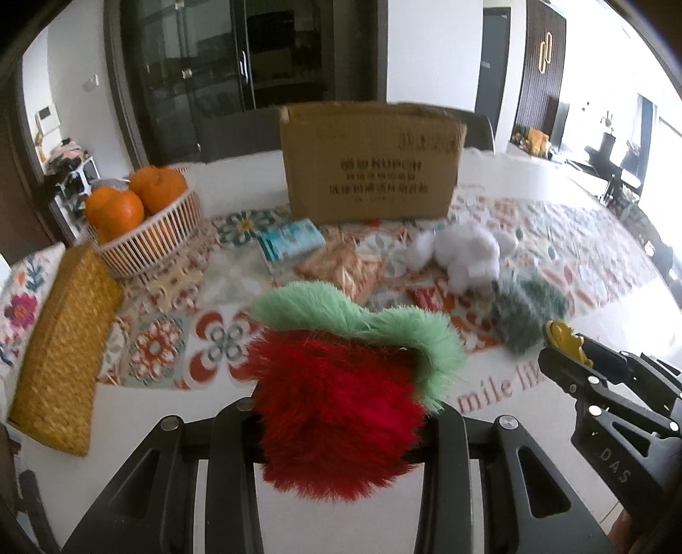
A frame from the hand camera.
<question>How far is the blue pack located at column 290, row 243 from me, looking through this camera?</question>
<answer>11.8 inches</answer>
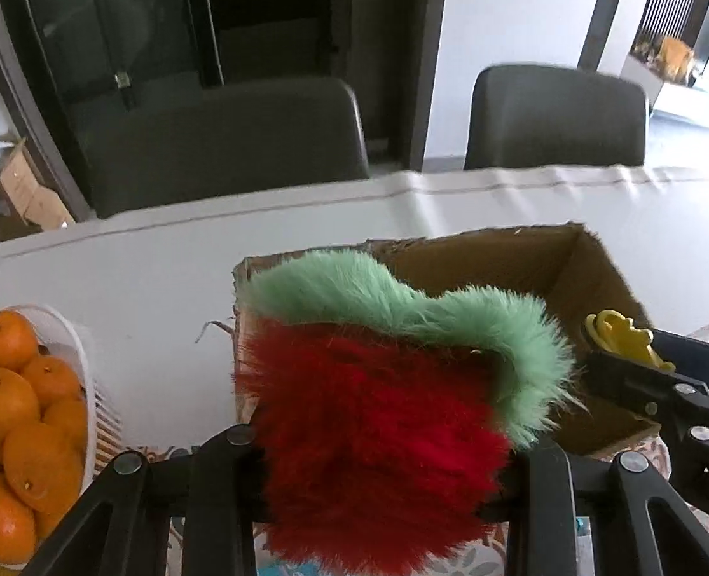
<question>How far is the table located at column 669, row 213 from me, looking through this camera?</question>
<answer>17.8 inches</answer>
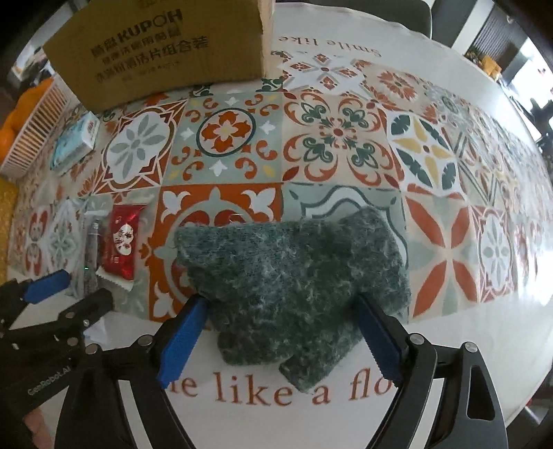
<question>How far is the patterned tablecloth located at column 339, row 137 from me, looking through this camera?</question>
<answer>6.0 inches</answer>
